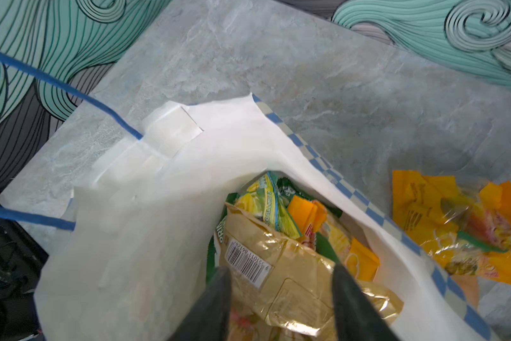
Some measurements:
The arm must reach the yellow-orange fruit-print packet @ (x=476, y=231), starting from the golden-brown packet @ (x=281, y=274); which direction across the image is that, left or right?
Right.
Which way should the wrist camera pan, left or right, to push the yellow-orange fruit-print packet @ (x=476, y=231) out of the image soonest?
Left.
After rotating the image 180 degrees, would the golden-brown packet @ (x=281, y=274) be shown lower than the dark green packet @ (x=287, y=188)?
No.
